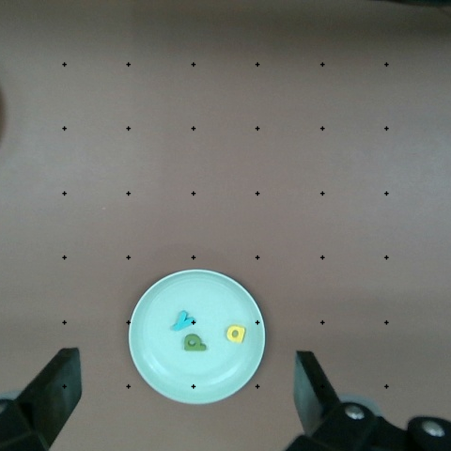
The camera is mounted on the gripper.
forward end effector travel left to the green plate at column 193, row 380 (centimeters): 36
